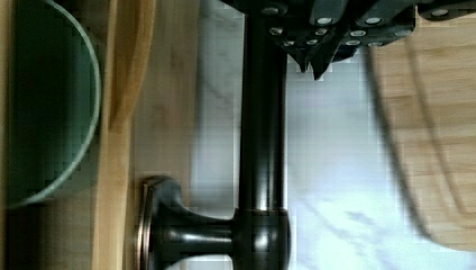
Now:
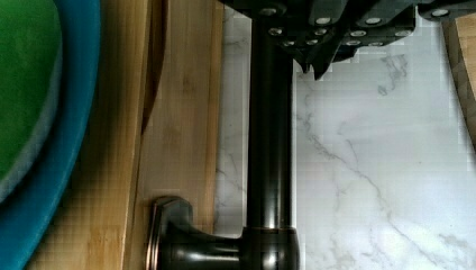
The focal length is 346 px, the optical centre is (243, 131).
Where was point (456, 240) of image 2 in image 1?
[364, 217]
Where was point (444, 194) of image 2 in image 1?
[353, 173]
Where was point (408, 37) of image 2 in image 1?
hidden
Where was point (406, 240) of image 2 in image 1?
[317, 216]
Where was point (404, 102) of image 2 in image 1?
[323, 85]
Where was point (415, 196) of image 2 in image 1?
[328, 175]
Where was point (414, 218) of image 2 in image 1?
[325, 196]
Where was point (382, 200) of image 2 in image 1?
[297, 179]
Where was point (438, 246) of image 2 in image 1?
[345, 222]
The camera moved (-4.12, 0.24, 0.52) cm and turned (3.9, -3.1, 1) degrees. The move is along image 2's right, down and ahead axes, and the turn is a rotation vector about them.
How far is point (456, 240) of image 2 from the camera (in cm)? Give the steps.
In image 1: (364, 217)
Lens distortion: small
With the camera's turn undone = (364, 217) rotated by (-3.9, 3.1, -1) degrees = (390, 242)
Disparity in x = 390 - 456 = -66 px
Pixels from centre = 390 - 243 = 147 px
Depth = (focal length * move right - pixels from centre * move ahead) / disparity = (346 * (-4.12) - 147 * 0.52) / (-66) = (-1425.52 - 76.44) / (-66) = -1501.96 / (-66) = 22.8 cm
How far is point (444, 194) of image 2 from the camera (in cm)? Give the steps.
In image 1: (353, 173)
Lens distortion: small
With the camera's turn undone = (353, 173) rotated by (-3.9, 3.1, -1) degrees = (376, 196)
Disparity in x = 376 - 444 = -68 px
Pixels from centre = 376 - 243 = 133 px
Depth = (focal length * move right - pixels from centre * move ahead) / disparity = (346 * (-4.12) - 133 * 0.52) / (-68) = (-1425.52 - 69.16) / (-68) = -1494.68 / (-68) = 22.0 cm
